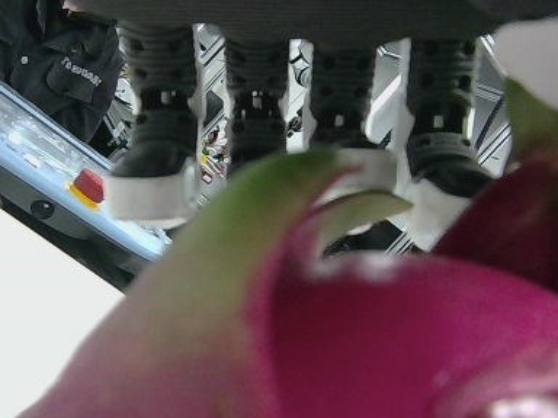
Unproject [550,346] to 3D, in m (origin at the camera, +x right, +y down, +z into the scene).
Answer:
(0.032, 0.016, 0.080)

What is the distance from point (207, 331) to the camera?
3.03 inches

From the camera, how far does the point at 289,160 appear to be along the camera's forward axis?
0.10m

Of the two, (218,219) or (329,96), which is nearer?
(218,219)

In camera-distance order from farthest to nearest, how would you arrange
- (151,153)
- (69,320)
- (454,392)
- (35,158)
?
1. (35,158)
2. (69,320)
3. (151,153)
4. (454,392)

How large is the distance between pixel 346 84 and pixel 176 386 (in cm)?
10.4

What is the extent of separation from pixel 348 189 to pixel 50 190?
43.1 cm

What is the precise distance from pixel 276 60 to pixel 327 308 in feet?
0.29

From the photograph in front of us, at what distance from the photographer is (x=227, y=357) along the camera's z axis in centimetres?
7.5

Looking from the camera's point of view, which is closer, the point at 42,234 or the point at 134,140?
the point at 134,140

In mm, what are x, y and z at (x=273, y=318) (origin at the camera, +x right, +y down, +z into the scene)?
(-1, 13, 81)

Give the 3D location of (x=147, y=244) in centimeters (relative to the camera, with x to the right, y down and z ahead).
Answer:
(-11.6, 3.1, 58.7)

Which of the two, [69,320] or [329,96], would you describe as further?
[69,320]

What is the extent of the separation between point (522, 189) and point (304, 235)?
0.03m

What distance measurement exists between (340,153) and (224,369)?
47 mm

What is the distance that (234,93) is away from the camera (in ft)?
0.54

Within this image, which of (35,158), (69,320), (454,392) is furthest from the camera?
(35,158)

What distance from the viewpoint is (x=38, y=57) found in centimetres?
133.2

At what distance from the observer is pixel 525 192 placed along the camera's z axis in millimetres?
94

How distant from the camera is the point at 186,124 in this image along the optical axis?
0.521 feet

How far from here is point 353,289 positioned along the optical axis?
0.08 metres

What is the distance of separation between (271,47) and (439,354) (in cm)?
9.6

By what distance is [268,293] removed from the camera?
8.1cm
